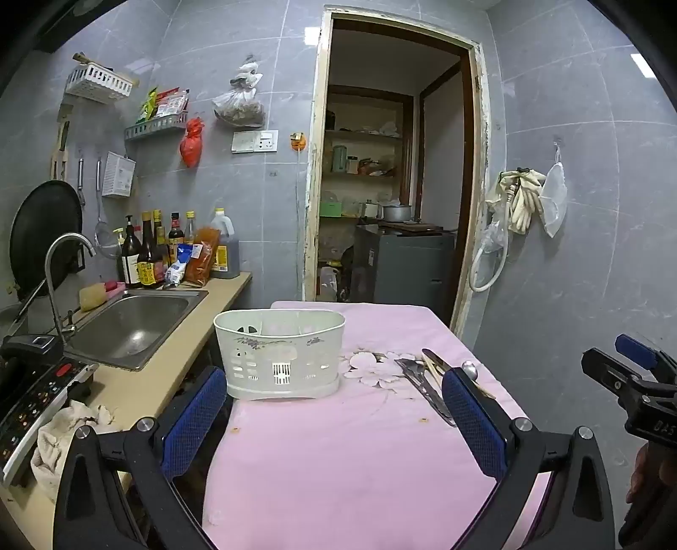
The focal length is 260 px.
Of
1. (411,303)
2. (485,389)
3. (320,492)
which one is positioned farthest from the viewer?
(411,303)

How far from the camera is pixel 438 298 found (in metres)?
1.52

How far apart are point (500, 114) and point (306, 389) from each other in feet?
4.29

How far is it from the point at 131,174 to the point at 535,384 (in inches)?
66.81

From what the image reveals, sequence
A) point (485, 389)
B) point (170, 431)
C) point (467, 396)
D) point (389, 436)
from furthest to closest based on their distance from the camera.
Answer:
point (485, 389) > point (389, 436) > point (467, 396) > point (170, 431)

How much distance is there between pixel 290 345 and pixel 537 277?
93.2cm

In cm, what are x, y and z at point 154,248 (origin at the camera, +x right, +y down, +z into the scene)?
(-61.3, -15.5, 72.0)

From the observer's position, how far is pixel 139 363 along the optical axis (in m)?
0.37

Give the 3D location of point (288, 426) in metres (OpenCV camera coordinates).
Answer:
(-0.064, 0.183, 0.325)

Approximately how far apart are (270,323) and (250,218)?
2.095 feet

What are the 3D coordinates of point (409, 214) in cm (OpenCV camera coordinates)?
(49.3, -53.2, 161.9)

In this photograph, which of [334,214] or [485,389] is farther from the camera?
[334,214]

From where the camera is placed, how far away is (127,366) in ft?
1.18

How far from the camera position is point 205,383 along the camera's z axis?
0.09 meters

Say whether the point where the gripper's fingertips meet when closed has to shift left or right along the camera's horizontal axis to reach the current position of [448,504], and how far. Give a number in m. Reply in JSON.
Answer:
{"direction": "right", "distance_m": 0.130}

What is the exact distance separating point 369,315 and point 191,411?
620 millimetres

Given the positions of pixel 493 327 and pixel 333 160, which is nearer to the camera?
pixel 493 327

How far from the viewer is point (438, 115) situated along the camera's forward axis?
1.46m

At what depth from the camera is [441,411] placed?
13.91 inches

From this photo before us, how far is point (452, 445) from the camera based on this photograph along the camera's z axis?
0.949 ft

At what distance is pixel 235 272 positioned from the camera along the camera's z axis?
89.6 centimetres

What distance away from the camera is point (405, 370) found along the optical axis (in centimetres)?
45.8

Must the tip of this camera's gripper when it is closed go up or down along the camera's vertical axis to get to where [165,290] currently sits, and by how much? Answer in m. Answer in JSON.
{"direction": "up", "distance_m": 0.049}

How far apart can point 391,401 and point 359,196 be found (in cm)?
208.6

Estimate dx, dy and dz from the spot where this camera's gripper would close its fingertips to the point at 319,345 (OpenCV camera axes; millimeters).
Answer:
(-21, 35, 220)

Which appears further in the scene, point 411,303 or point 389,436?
point 411,303

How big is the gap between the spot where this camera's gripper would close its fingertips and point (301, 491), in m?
0.21
